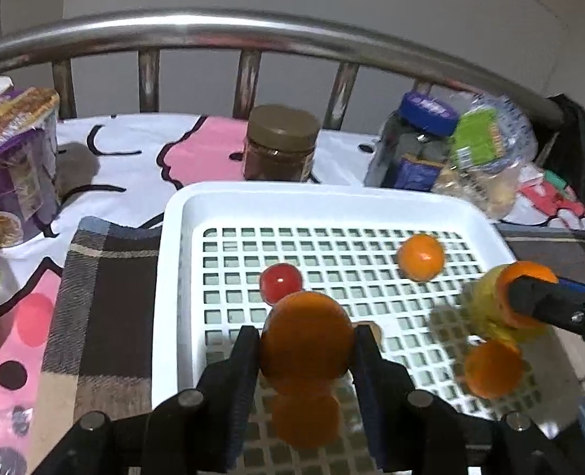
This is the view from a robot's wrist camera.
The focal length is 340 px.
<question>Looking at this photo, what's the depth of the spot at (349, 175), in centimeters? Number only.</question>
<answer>39.1</answer>
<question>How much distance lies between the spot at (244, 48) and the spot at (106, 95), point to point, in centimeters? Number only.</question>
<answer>127.5</answer>
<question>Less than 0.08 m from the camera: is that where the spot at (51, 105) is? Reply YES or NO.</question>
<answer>NO</answer>
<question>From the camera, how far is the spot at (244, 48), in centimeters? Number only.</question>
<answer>39.3</answer>
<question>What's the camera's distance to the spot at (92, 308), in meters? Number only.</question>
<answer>0.203</answer>
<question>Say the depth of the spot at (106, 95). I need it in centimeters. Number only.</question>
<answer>128.8</answer>
